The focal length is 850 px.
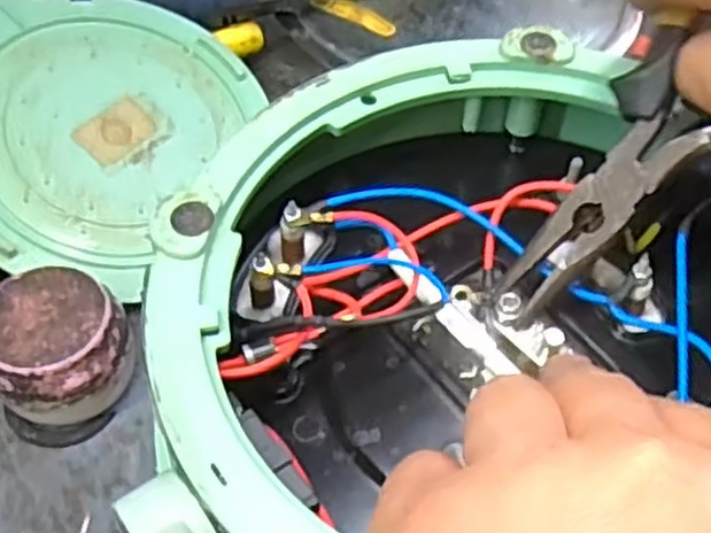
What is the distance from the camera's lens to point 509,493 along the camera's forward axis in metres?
0.156

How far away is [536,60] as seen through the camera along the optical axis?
293mm

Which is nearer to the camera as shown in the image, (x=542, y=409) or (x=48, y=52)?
(x=542, y=409)

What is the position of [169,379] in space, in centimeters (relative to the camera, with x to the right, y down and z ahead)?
(-4.8, 2.9, 22.0)

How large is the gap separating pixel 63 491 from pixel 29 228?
128 millimetres

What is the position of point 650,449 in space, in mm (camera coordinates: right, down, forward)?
(54, 34, 154)

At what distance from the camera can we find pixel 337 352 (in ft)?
0.893

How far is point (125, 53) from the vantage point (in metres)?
0.465

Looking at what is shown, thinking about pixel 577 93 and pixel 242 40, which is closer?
pixel 577 93

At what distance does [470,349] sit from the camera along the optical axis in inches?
9.66

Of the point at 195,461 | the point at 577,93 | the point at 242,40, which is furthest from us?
the point at 242,40

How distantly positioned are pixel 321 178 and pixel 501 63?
0.076m

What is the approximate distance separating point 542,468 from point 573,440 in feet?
0.036

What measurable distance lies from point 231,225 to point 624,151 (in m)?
0.120

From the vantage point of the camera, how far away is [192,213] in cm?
24.9

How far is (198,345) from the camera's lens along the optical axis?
228 mm

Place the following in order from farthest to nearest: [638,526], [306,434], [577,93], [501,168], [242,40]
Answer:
[242,40]
[501,168]
[577,93]
[306,434]
[638,526]

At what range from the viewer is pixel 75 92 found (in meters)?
0.444

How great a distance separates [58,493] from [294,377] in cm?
16.6

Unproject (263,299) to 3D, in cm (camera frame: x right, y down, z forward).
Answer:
(-3.1, 1.1, 28.5)

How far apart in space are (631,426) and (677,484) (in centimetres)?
2.1

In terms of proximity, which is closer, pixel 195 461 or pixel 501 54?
pixel 195 461

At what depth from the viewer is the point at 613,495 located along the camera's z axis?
0.488 ft
